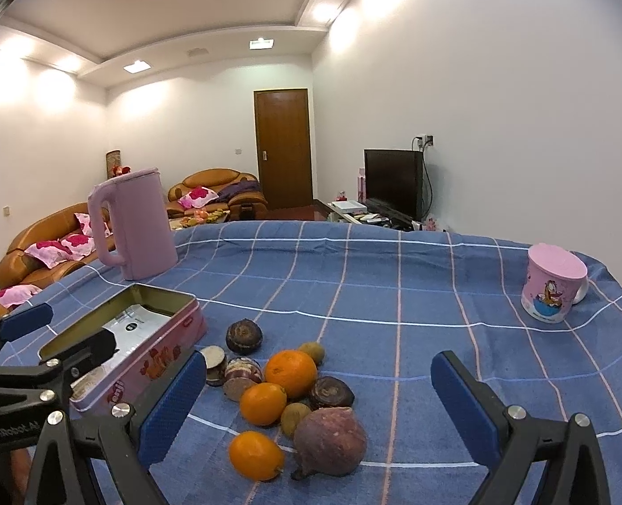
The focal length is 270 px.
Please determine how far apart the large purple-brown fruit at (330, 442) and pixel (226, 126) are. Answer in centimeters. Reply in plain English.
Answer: The direct distance between the large purple-brown fruit at (330, 442) and pixel (226, 126) works out to 452.5 cm.
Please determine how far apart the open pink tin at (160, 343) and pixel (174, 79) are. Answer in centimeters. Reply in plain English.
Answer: The direct distance between the open pink tin at (160, 343) and pixel (174, 79) works out to 477.9 cm.
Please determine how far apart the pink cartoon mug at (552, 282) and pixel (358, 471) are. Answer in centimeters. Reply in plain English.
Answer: The direct distance between the pink cartoon mug at (552, 282) and pixel (358, 471) works out to 32.3 cm.
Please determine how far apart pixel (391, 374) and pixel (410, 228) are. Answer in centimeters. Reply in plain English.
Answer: The direct distance between pixel (391, 374) and pixel (410, 228) works out to 145.4 cm.
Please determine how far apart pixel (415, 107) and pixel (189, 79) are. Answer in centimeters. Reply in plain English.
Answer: The direct distance between pixel (415, 107) and pixel (189, 79) works out to 373.6 cm.
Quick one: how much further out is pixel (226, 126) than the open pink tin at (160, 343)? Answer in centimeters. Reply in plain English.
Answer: Depth-wise, pixel (226, 126) exceeds the open pink tin at (160, 343) by 364.5 cm.
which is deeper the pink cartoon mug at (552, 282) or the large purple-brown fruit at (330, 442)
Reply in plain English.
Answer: Looking at the pink cartoon mug at (552, 282) and the large purple-brown fruit at (330, 442), the one further back is the pink cartoon mug.
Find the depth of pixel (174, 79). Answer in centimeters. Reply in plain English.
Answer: The photo places pixel (174, 79) at a depth of 338.1 cm.
